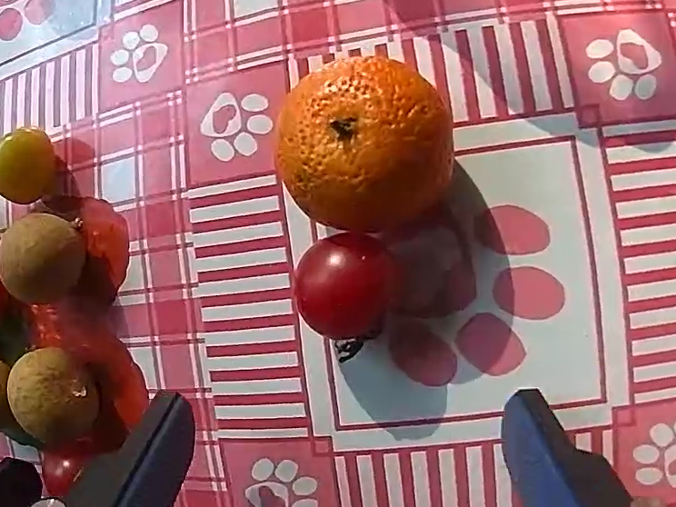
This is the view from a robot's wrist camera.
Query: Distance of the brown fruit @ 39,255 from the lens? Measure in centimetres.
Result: 12.7 centimetres
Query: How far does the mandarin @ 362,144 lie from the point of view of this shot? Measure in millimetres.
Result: 99 millimetres
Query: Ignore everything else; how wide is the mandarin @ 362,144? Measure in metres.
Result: 0.034 metres
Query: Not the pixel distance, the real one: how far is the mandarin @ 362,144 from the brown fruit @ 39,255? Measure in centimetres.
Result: 8.7 centimetres
